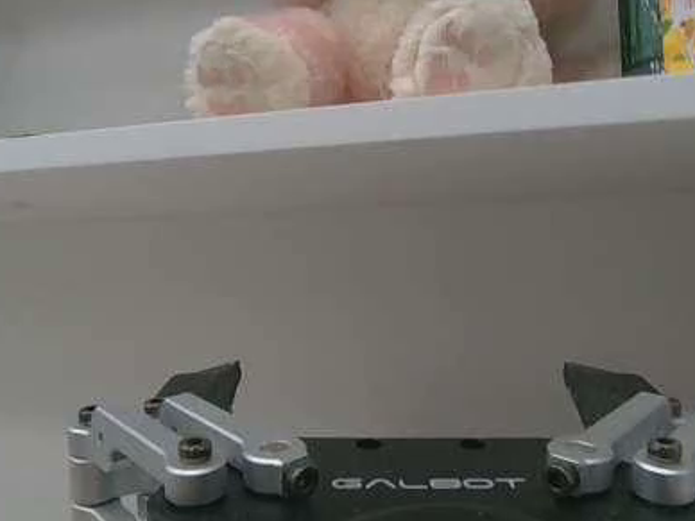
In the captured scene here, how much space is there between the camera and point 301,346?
566 mm

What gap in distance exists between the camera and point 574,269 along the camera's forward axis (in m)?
0.50

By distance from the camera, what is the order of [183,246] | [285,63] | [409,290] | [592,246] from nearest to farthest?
1. [285,63]
2. [592,246]
3. [409,290]
4. [183,246]

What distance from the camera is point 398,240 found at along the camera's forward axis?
54.0 centimetres

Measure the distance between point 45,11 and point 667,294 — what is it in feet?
1.99

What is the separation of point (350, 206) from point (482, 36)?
0.845 feet

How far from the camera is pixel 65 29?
659 mm

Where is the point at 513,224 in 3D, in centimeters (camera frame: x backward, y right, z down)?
(-51.1, 12.2, -2.7)

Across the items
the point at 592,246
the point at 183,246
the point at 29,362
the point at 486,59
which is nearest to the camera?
the point at 486,59

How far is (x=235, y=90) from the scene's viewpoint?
0.35 metres

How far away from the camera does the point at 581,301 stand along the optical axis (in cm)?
49.4

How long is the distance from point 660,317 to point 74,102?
536 millimetres

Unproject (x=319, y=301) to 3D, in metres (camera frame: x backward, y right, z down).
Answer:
(-0.561, -0.022, 0.032)

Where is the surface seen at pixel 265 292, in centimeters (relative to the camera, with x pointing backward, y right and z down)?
(-57.8, -6.6, 2.6)

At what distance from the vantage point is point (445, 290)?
527mm

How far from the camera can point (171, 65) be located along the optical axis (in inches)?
24.29

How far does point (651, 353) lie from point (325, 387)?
0.795 ft

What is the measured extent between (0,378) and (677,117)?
0.63 meters

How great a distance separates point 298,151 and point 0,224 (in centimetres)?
47.4

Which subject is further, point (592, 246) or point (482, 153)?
point (592, 246)

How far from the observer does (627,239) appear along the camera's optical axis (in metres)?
0.48

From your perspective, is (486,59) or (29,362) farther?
(29,362)

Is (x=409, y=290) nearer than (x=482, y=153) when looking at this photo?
No
